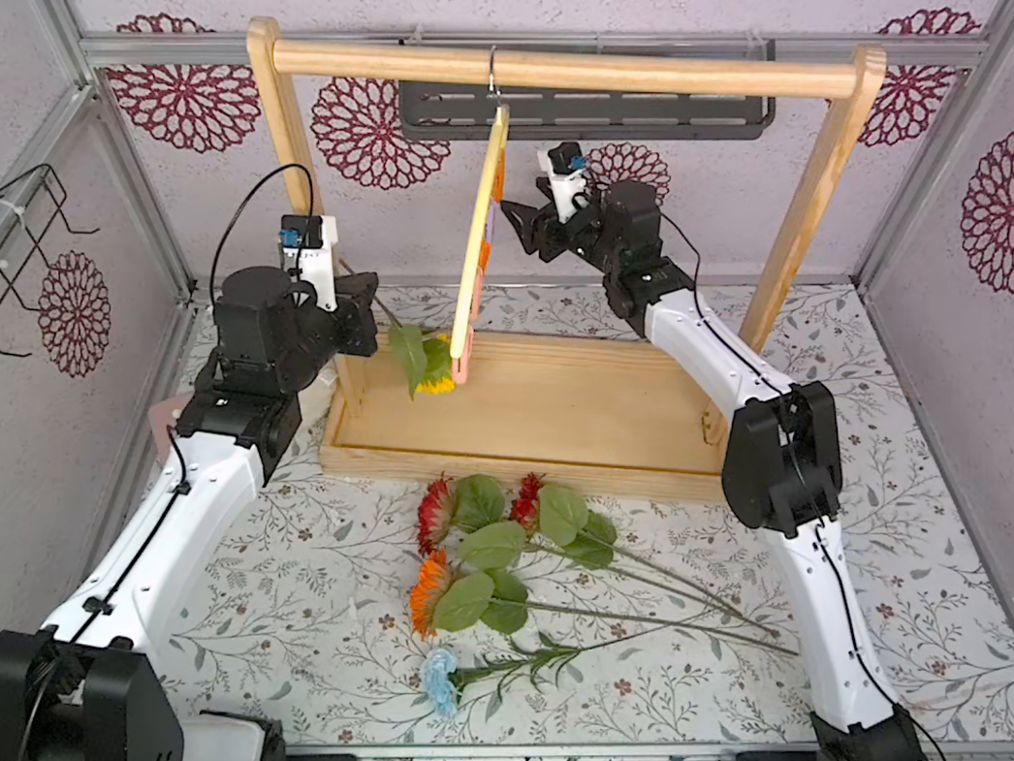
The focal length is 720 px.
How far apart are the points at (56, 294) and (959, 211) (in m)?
1.26
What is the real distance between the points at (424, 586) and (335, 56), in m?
0.56
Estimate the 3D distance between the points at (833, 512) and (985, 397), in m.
0.50
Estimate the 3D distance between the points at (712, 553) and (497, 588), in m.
0.29
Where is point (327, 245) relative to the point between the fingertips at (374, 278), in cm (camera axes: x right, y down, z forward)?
-2.8, -2.1, -10.6
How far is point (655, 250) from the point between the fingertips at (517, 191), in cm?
22.8
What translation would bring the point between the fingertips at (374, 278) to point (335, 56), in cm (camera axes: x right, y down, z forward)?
-0.8, -17.9, -16.2
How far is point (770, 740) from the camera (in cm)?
79.7
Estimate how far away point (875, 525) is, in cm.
95.6
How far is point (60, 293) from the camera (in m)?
0.94
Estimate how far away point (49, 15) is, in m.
0.89
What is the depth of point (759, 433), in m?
0.64
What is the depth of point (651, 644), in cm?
86.0
